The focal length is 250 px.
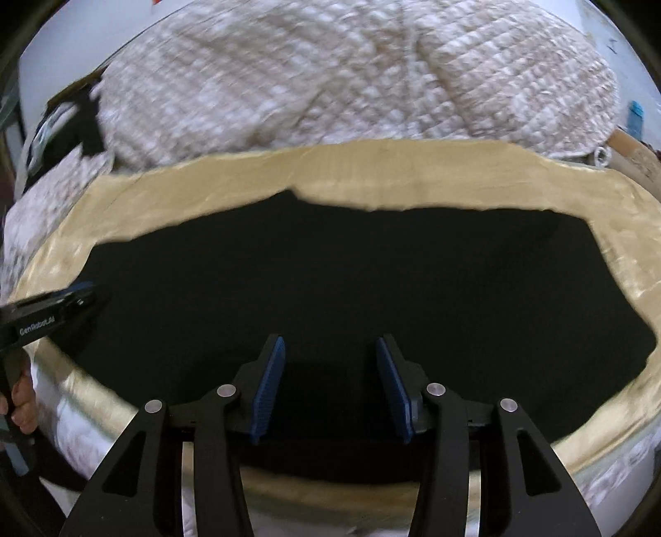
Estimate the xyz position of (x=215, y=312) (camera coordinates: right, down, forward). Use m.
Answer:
(-0.077, 0.024, 0.160)

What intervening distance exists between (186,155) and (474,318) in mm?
615

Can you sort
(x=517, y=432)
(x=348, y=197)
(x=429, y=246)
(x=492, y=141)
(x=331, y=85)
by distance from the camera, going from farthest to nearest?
1. (x=331, y=85)
2. (x=492, y=141)
3. (x=348, y=197)
4. (x=429, y=246)
5. (x=517, y=432)

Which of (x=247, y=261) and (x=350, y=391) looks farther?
(x=247, y=261)

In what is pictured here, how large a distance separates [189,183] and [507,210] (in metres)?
0.442

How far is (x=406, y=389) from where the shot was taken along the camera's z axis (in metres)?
0.078

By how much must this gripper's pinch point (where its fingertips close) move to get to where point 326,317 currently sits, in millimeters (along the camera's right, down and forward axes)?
(-3, -13, 17)

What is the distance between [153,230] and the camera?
0.876 feet

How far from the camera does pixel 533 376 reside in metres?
0.093

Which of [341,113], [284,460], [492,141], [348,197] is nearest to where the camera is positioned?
[284,460]

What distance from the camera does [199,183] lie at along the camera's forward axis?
1.152ft

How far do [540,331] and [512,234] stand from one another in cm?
8.6

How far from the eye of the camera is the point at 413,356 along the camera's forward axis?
0.394 ft

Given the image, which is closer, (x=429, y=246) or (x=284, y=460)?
(x=284, y=460)

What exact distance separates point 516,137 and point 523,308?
503mm

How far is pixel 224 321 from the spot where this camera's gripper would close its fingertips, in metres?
0.074

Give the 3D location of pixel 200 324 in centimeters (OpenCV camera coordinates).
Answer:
(-8.7, 3.2, 15.4)

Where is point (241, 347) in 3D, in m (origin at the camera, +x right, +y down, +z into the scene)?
(-0.051, 0.041, 0.140)

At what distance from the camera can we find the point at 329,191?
274 millimetres

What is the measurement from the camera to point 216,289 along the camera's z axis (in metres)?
0.174

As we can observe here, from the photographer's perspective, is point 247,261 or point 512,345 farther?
point 247,261

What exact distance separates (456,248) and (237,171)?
1.137 feet

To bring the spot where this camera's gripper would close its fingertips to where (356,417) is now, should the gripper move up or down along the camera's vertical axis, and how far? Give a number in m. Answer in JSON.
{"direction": "down", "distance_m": 0.029}

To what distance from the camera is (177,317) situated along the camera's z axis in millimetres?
160

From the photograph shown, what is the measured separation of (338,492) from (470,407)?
74 mm

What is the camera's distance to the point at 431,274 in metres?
0.153

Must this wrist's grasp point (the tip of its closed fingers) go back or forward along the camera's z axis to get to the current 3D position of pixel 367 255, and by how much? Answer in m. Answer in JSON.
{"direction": "forward", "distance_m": 0.047}
